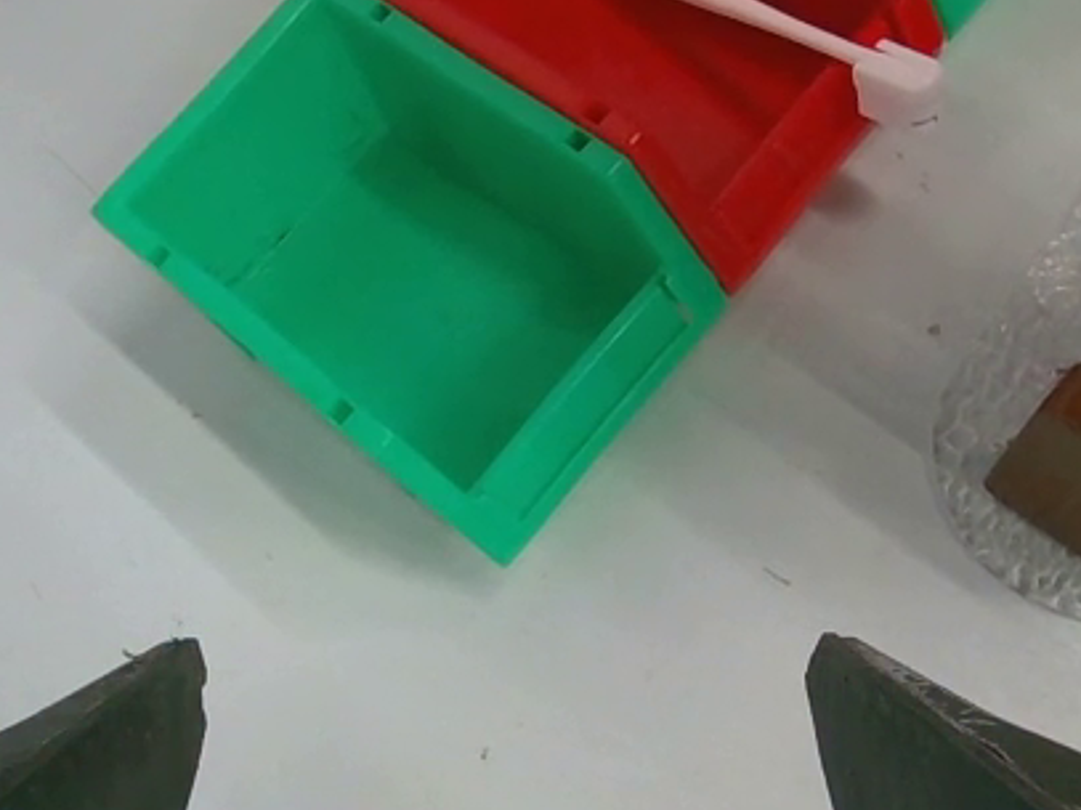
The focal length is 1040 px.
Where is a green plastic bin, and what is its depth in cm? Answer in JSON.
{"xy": [410, 237], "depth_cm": 41.8}
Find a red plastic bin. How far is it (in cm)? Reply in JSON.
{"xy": [734, 118], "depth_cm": 40.1}
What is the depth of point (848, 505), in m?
0.358
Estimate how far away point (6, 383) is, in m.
0.443
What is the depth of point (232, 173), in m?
0.383
